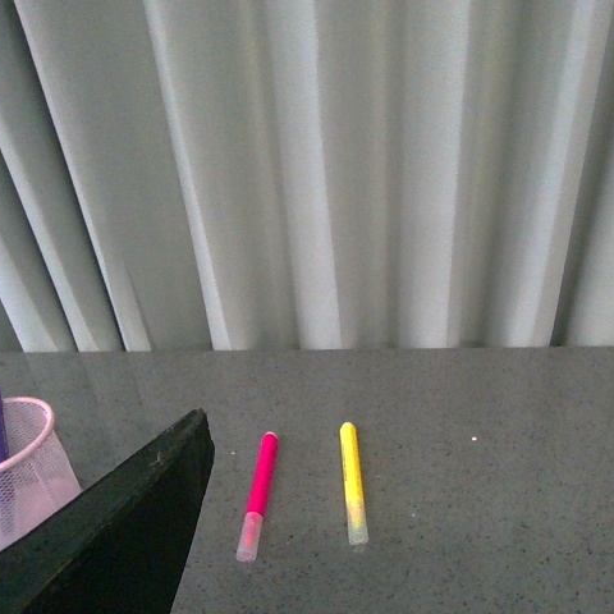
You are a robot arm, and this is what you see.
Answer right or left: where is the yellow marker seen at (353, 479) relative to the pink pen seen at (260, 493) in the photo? right
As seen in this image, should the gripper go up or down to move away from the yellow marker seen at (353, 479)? up
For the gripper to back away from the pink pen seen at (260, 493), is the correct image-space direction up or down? up
